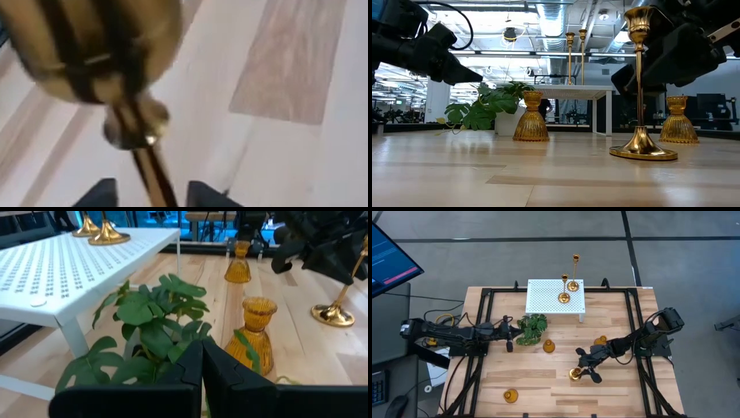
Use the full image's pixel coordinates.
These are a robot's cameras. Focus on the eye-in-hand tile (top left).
How far away does the thin stem @ <148, 165> sit from the point where this was shot?
About 3.3 inches
Can you estimate how far the thin stem @ <148, 165> is from pixel <205, 164>?
About 4.7 inches
Please tell me the depth of pixel <306, 120> as seen from the camera.
About 8.3 inches
Estimate how far from the lens pixel <53, 82> is.
About 2.5 inches
What's the z-distance of pixel <148, 43> from the camera?
About 2.5 inches
